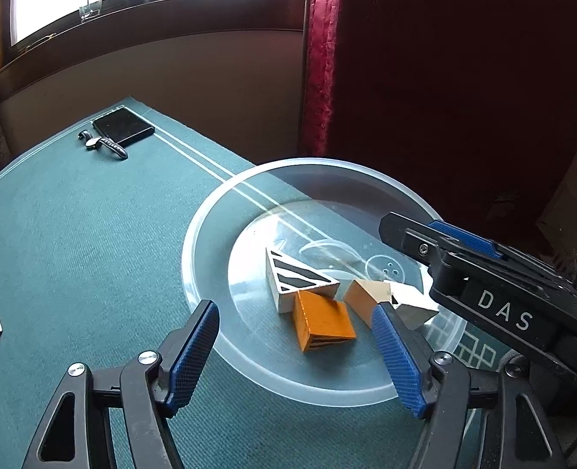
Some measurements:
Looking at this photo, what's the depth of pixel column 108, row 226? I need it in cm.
22.7 cm.
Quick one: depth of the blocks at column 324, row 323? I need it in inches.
6.2 in.
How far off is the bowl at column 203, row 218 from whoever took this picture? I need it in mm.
200 mm.
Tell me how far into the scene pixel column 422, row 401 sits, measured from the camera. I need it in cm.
5.8 cm.
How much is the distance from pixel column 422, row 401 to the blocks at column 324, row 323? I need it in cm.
10.1 cm.
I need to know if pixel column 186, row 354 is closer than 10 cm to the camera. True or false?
True.
